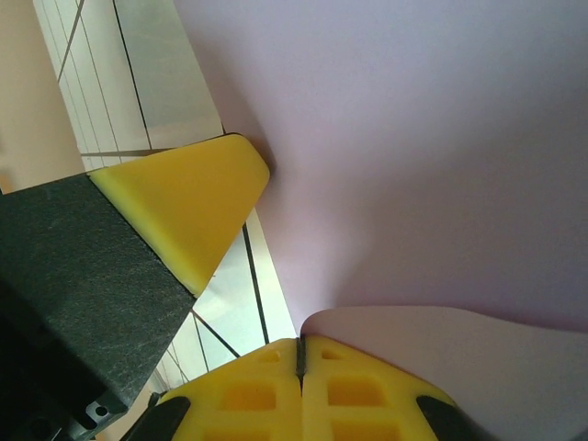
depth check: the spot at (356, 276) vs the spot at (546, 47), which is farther The spot at (356, 276)
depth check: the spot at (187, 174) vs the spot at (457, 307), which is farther The spot at (187, 174)
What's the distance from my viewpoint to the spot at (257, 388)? 7.1 cm
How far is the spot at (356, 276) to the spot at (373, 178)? 2.5 cm
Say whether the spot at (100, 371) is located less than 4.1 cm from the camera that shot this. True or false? False
